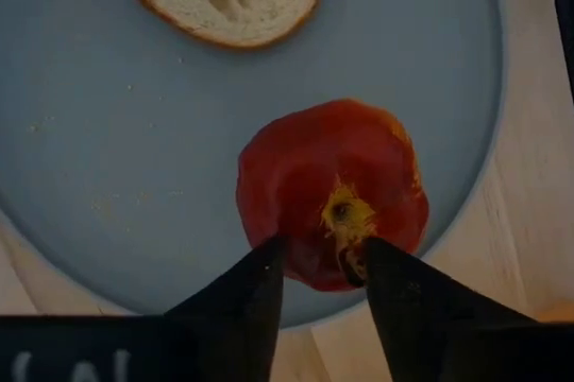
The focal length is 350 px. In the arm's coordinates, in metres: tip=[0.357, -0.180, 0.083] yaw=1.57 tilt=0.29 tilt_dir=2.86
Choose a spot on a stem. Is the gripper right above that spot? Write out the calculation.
Stem: pixel (348, 255)
Going straight down, the gripper lands at: (327, 251)
Offset right in the picture ≈ 0.007 m
Offset up in the picture ≈ -0.002 m
Picture right, in the arm's axes = (cos(yaw), sin(yaw)) = (cos(1.57), sin(1.57)) = (0.001, 1.000)
Picture up, in the arm's axes = (-sin(yaw), cos(yaw)) = (-1.000, 0.001)
Move = offset right × picture right + offset up × picture up = 0.007 × (0.001, 1.000) + (-0.002) × (-1.000, 0.001) = (0.002, 0.007) m
New position = tip + move = (0.357, -0.180) + (0.002, 0.007) = (0.359, -0.173) m
Length of the move = √(0.002² + 0.007²) = 0.007 m
Lined up (within 0.02 m)? 0.007 < 0.02, so yes
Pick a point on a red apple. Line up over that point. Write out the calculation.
Red apple: pixel (326, 191)
Going straight down, the gripper lands at: (327, 251)
Offset right in the picture ≈ -0.001 m
Offset up in the picture ≈ 0.020 m
Picture right, in the arm's axes = (cos(yaw), sin(yaw)) = (cos(1.57), sin(1.57)) = (0.001, 1.000)
Picture up, in the arm's axes = (-sin(yaw), cos(yaw)) = (-1.000, 0.001)
Move = offset right × picture right + offset up × picture up = -0.001 × (0.001, 1.000) + 0.020 × (-1.000, 0.001) = (-0.020, -0.001) m
New position = tip + move = (0.357, -0.180) + (-0.020, -0.001) = (0.337, -0.181) m
Length of the move = √((-0.020)² + (-0.001)²) = 0.02002 m
Lined up before moving (within 0.02 m)? 0.02002 ≥ 0.02, so no
